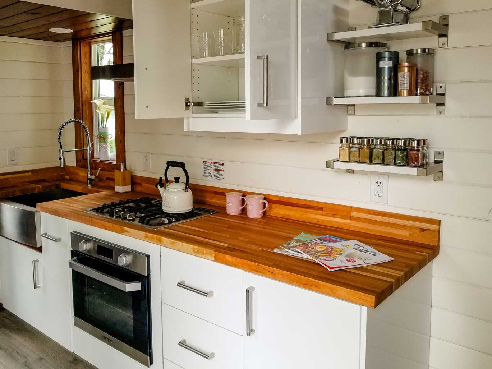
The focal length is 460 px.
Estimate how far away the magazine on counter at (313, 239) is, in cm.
189.1
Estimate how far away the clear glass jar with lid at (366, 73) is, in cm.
187.1
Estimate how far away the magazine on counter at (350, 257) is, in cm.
171.8
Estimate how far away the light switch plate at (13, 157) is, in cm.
342.0
